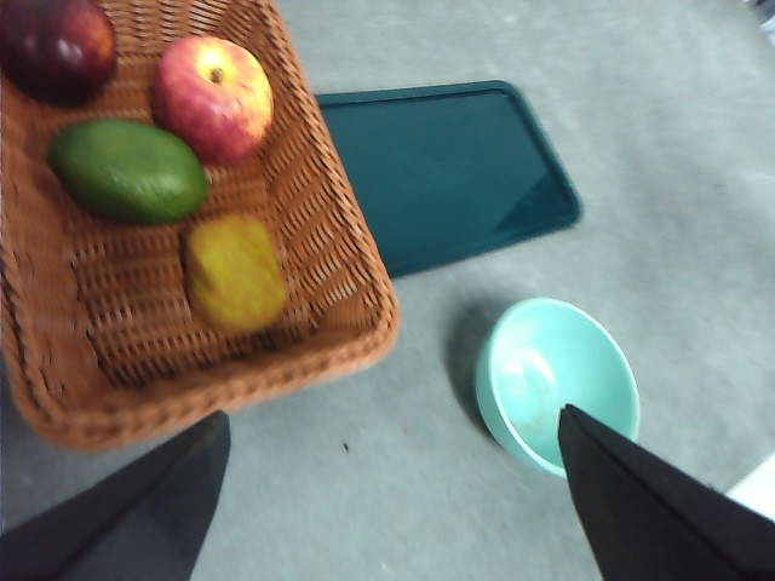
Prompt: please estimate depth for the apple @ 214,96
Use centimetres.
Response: The apple @ 214,96 sits about 32.4 cm away.

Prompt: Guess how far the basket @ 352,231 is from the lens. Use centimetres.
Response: That's 34.2 cm.

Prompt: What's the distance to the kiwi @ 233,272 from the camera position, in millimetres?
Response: About 309 mm from the camera.

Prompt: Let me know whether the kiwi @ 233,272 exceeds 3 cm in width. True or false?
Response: True.

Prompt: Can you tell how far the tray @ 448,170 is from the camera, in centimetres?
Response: Roughly 47.6 cm from the viewpoint.

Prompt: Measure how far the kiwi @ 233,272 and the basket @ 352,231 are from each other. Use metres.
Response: Estimated: 0.077 m.

